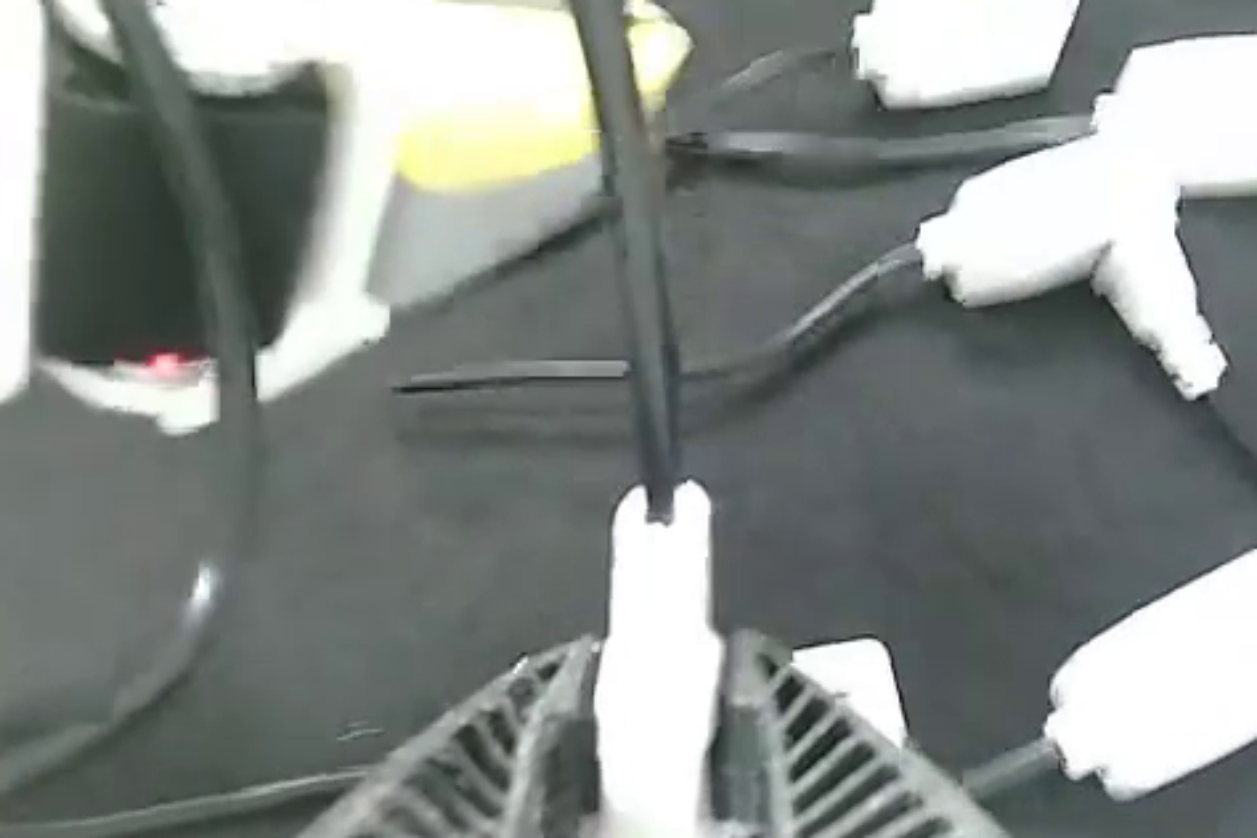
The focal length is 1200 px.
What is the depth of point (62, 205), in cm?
12.8
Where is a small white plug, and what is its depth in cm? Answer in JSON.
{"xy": [1218, 661], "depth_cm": 23.2}
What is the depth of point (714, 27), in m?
0.33
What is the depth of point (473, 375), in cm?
27.3
